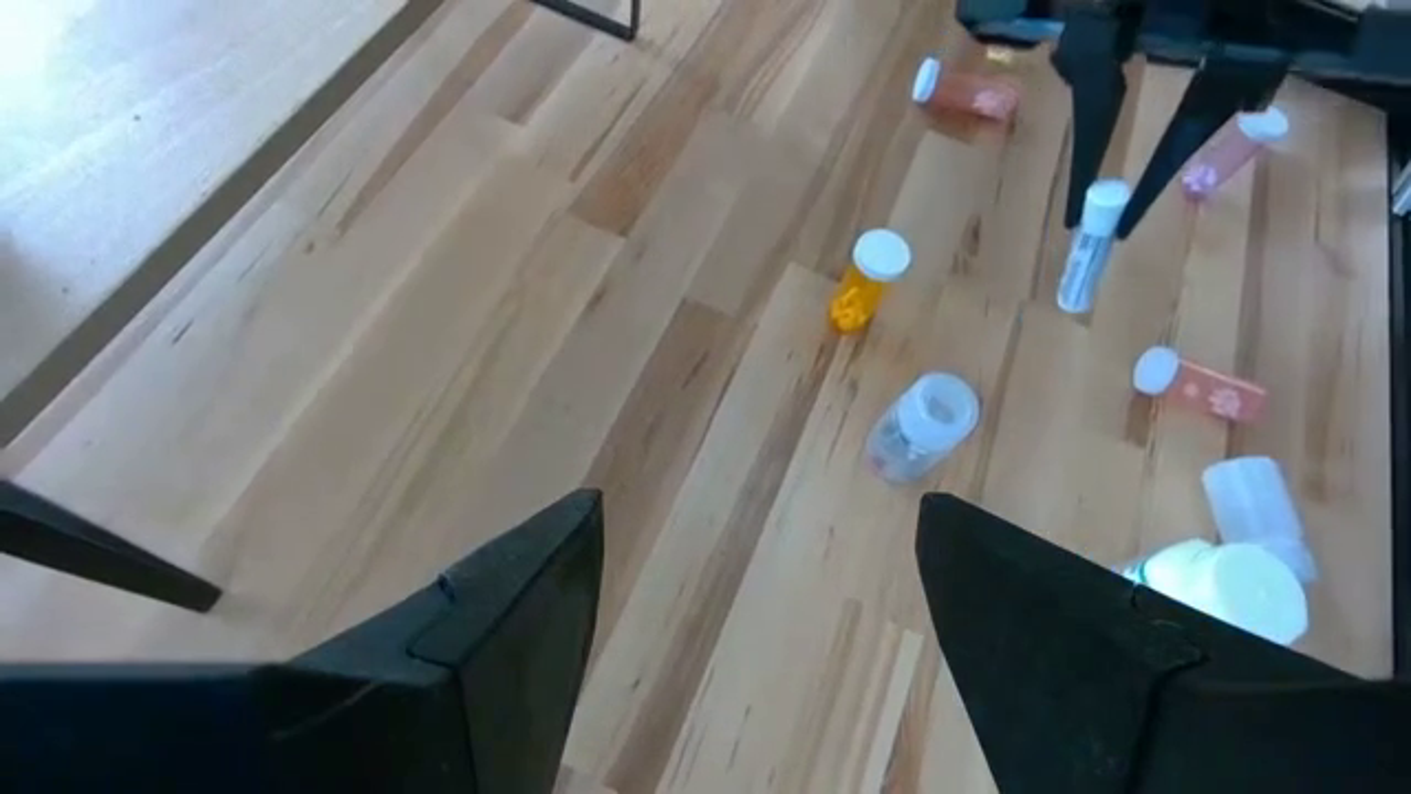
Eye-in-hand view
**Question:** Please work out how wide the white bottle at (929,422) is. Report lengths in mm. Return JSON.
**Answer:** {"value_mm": 32}

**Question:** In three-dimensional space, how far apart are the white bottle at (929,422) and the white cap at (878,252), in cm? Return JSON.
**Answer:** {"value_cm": 8.8}

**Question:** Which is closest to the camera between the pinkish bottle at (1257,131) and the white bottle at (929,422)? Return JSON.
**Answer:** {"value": "white bottle"}

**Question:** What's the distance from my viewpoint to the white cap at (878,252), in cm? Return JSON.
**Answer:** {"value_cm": 34.4}

